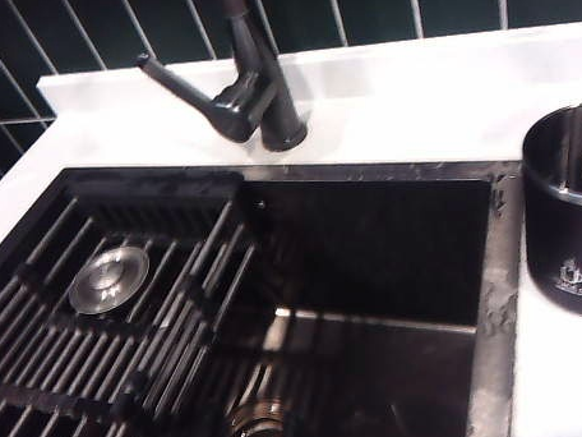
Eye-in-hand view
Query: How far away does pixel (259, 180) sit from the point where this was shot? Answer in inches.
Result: 21.8 in, roughly.
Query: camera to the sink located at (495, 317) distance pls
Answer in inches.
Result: 15.0 in.
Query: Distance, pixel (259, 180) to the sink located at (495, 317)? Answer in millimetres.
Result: Looks like 260 mm.
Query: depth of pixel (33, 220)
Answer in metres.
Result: 0.621 m or so.
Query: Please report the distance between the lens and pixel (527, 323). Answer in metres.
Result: Looks like 0.376 m.
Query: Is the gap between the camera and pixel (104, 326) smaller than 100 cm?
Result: Yep
